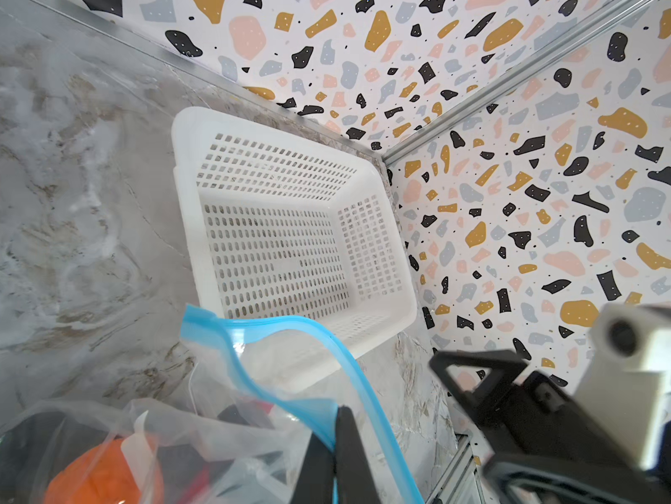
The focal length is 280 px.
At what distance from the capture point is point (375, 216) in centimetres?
49.6

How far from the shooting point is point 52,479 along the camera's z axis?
20.3 cm

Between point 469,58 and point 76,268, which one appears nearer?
point 76,268

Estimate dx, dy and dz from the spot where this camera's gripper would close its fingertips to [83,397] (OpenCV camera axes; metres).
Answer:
(-0.208, 0.057, 0.136)

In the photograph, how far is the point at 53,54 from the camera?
288 mm

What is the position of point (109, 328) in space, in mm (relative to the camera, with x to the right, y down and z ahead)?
(-207, 65, 254)

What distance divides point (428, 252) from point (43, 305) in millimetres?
747

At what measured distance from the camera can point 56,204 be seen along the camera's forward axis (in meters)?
0.254

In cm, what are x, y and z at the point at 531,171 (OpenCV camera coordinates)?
(43.9, -16.7, 64.6)

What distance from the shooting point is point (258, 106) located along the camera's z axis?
19.24 inches

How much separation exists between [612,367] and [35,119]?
495mm

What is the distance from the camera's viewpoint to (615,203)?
569 millimetres

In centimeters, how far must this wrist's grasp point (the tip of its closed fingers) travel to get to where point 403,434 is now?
52.3

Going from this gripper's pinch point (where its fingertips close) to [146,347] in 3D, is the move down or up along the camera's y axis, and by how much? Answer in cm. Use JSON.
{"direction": "down", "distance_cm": 3.2}

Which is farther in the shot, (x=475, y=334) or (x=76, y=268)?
(x=475, y=334)

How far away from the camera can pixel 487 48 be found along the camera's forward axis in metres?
0.570

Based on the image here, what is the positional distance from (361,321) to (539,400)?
0.258 m

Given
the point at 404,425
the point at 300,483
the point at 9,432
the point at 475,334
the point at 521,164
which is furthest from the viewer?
the point at 475,334

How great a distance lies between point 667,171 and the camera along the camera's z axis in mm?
529

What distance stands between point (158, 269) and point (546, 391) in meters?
0.372

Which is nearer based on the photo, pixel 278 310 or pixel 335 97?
pixel 278 310

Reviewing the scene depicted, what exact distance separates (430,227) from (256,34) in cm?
56.9

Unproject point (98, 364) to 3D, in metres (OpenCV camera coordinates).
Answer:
(-0.207, 0.092, 0.240)

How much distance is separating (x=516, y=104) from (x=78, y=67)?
77.6cm

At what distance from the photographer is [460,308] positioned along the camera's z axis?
735 millimetres

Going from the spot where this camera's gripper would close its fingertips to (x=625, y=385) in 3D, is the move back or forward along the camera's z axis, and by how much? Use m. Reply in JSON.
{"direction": "forward", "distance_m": 0.081}

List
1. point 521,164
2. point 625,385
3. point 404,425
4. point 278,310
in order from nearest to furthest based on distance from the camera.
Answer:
point 625,385
point 278,310
point 404,425
point 521,164
